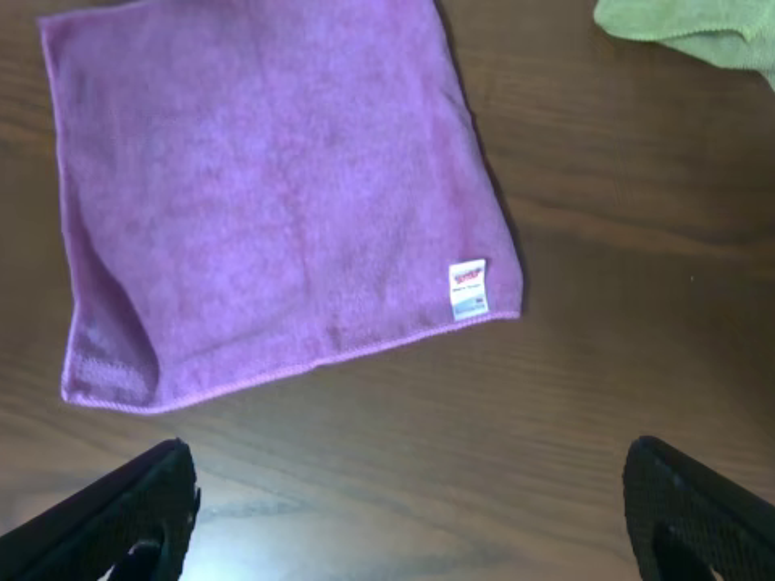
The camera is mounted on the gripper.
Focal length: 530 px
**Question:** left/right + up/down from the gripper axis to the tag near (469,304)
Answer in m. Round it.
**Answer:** right 0.04 meters and down 0.07 meters

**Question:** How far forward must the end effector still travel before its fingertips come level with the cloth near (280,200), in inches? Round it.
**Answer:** 10 inches

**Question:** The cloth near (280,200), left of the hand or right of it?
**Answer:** left

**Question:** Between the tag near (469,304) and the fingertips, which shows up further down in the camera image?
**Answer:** the fingertips

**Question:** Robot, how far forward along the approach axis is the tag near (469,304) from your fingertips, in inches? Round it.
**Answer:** 8 inches

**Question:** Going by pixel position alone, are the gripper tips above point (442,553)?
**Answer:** yes

